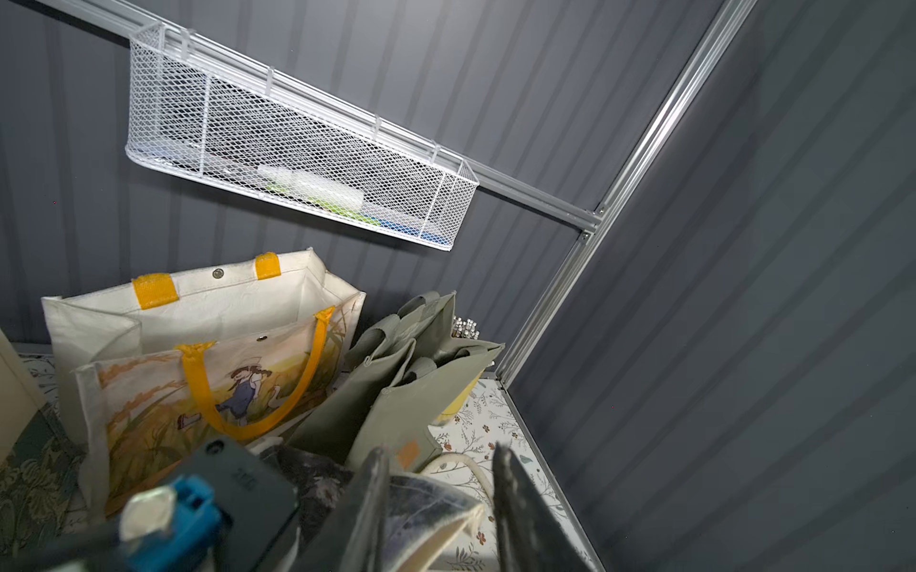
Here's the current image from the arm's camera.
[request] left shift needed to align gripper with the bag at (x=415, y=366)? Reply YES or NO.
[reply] YES.
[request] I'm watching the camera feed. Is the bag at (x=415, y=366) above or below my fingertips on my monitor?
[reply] Above.
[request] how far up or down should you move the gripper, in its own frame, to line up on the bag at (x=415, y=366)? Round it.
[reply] 17 cm down.
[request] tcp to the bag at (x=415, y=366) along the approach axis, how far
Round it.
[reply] Around 24 cm.
